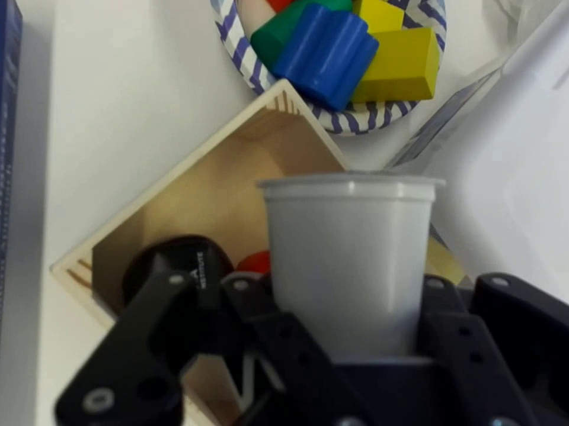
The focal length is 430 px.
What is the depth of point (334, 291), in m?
0.114
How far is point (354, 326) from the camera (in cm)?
11.4
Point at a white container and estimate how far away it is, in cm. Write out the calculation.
Location: (348, 218)
Edges: (271, 272), (424, 262)
Apparent size = √((424 - 271)² + (272 - 262)²) = 153 px
True size ≈ 4.2 cm
Distance = focal length × true size / apparent size = 430 × 4.2 / 153 = 11.8 cm
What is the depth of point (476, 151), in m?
0.169
